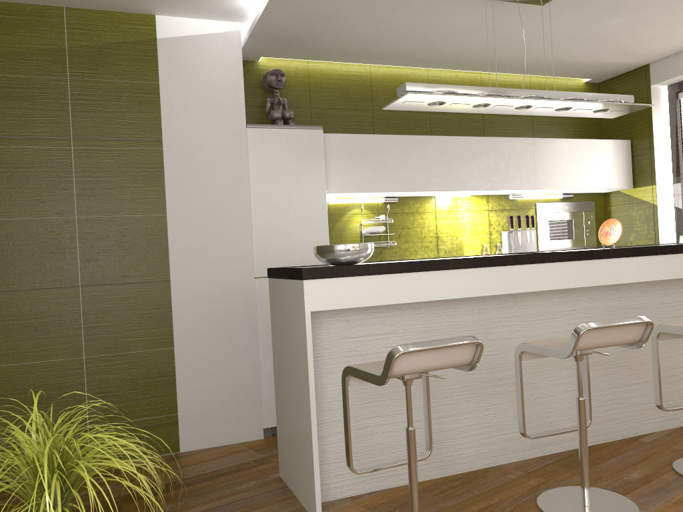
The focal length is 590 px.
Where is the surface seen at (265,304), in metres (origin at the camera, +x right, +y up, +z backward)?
(-0.51, -0.32, -3.93)

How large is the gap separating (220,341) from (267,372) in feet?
1.25

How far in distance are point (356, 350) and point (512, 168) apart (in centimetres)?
258

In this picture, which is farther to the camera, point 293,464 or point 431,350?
point 293,464

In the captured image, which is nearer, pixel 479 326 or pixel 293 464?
pixel 293 464

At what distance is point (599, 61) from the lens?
4.90 metres

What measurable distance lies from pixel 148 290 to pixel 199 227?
1.65ft

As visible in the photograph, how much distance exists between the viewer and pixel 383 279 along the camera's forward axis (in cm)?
275

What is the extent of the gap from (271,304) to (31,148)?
1.70 metres

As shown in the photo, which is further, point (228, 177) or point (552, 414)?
point (228, 177)

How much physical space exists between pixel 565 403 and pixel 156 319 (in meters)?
2.48

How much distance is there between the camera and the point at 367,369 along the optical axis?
2.25 meters

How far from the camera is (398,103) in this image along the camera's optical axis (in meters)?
3.21

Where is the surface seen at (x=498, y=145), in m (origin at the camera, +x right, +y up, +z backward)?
(1.26, 0.89, -4.76)

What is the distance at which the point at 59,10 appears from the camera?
351 centimetres

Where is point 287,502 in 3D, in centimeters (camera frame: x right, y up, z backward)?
(-26, -119, -287)

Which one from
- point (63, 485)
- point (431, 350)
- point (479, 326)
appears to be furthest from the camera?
point (479, 326)

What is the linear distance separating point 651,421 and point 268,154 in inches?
115

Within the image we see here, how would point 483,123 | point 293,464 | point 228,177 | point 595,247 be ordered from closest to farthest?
point 293,464 → point 228,177 → point 483,123 → point 595,247

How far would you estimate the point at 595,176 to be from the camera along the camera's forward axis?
16.8ft

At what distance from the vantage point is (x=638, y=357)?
3561 mm

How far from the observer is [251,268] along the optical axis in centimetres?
390

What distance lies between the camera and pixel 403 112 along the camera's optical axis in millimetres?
4841
